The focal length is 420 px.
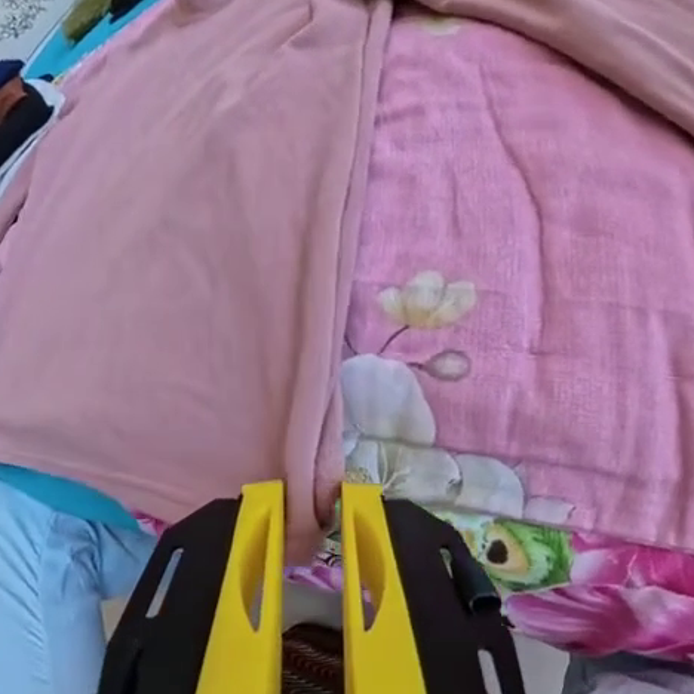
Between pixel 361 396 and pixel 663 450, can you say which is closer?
pixel 663 450

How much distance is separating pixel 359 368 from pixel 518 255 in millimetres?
80

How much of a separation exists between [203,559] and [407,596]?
4.5cm

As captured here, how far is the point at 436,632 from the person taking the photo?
0.063 meters

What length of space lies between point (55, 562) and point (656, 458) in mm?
488

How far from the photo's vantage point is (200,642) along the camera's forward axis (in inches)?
2.26

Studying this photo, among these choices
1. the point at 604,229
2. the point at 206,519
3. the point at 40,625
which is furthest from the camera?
the point at 40,625

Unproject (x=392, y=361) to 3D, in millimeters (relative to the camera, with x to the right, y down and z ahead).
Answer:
(19, 5, 173)

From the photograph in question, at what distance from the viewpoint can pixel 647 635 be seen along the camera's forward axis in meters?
0.126

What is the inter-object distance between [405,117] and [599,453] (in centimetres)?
18.3

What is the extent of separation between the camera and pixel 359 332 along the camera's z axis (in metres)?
0.183

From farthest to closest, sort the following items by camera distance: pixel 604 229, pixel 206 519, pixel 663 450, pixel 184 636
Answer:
pixel 604 229 → pixel 663 450 → pixel 206 519 → pixel 184 636

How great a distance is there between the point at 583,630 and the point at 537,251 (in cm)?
16.4

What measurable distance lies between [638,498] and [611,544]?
0.067ft

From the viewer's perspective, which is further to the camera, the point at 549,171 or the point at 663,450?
the point at 549,171

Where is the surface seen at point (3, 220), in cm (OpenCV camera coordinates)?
(-47.0, -22.3, 47.9)

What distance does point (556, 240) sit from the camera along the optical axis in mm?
161

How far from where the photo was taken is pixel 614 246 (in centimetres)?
14.9

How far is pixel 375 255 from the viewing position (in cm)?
19.1

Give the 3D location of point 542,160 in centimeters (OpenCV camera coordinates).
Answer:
(8.5, -8.7, 17.5)

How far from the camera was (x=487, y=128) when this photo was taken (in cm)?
19.3

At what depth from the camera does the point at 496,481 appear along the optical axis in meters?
0.149

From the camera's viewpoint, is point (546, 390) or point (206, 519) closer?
point (206, 519)
